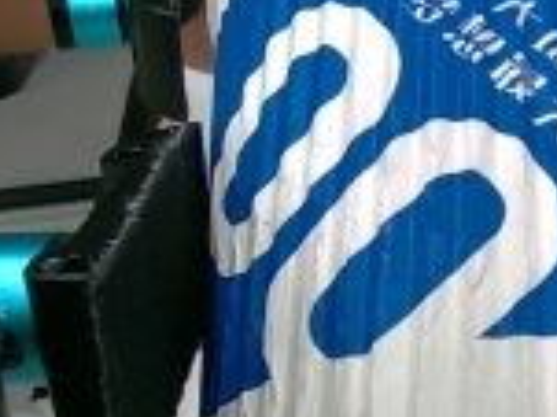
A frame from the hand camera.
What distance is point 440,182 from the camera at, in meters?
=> 0.070 m
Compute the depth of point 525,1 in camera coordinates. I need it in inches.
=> 3.2 in
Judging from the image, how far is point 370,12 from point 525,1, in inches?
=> 0.6 in
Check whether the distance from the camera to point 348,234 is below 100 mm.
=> yep
